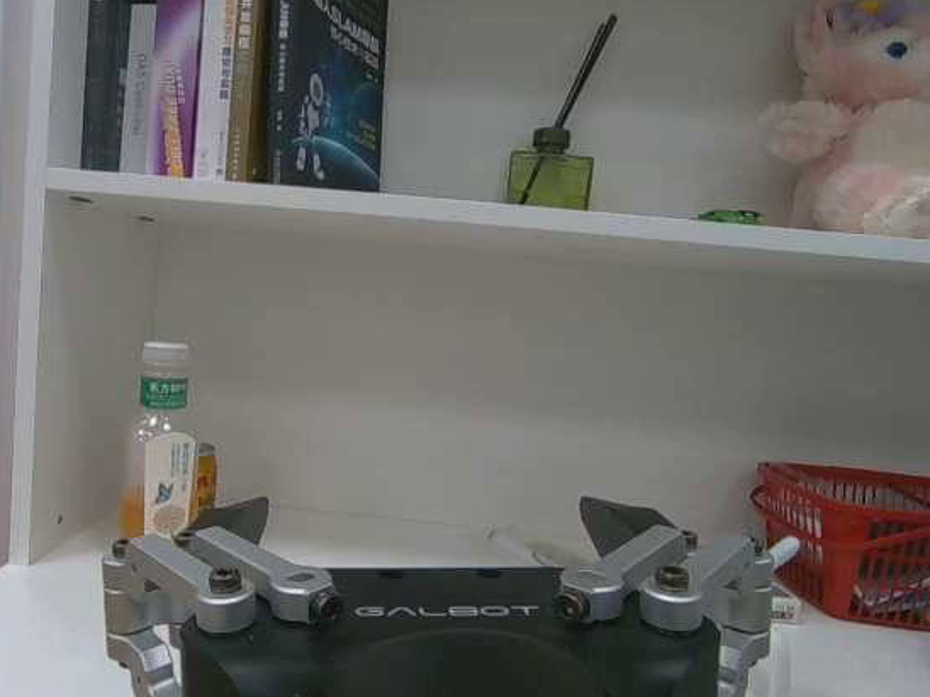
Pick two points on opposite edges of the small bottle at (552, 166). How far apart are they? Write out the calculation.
Real size: about 8.5 cm
Opposite edges: (511, 162), (592, 170)
Size in the image = sqrt((592 - 511)^2 + (170 - 162)^2) = 81 px
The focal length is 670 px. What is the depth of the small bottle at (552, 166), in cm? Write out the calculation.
Distance from the camera = focal length * real size / size in the image = 670 * 8.5 / 81 = 70.3 cm
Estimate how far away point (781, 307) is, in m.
0.745
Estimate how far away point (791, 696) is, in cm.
47.8
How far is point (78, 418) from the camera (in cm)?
63.3
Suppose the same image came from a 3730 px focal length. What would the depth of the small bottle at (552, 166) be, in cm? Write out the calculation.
Distance from the camera = focal length * real size / size in the image = 3730 * 8.5 / 81 = 391.4 cm
